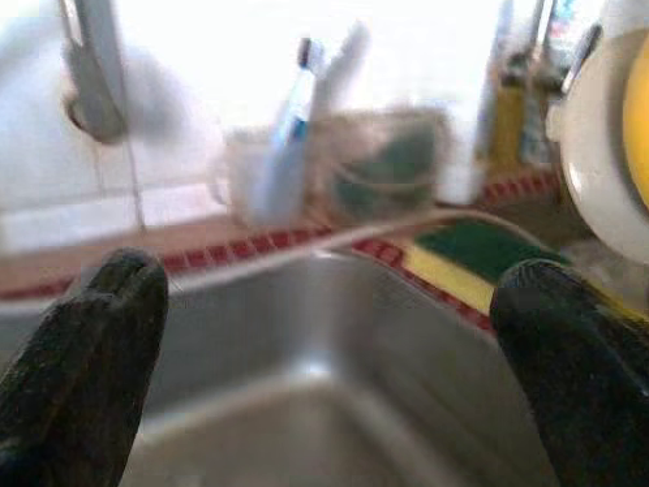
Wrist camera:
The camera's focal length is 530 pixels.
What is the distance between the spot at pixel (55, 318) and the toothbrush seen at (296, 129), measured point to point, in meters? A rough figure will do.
0.38 m
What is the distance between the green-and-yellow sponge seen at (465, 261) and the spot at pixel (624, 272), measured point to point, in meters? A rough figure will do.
0.33 m
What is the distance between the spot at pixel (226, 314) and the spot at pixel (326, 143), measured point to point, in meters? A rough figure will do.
0.16 m
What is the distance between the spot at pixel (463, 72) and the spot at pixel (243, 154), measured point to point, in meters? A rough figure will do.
0.21 m
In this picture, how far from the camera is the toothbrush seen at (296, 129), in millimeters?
431 mm
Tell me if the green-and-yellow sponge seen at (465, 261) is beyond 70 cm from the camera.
no
